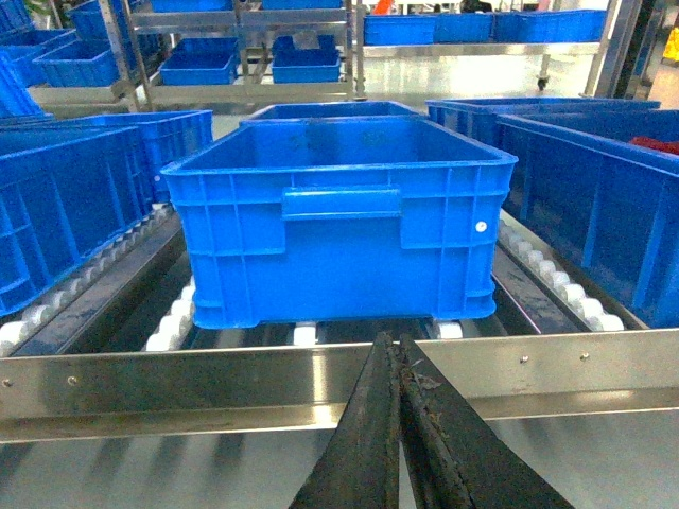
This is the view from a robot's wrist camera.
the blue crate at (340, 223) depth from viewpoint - 15.2 inches
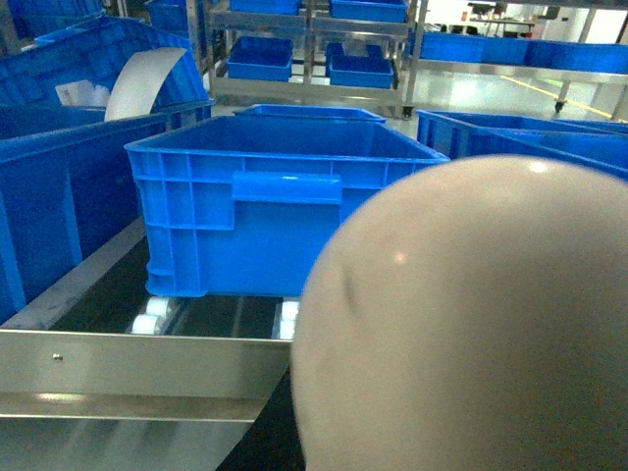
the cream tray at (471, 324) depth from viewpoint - 2.4 inches
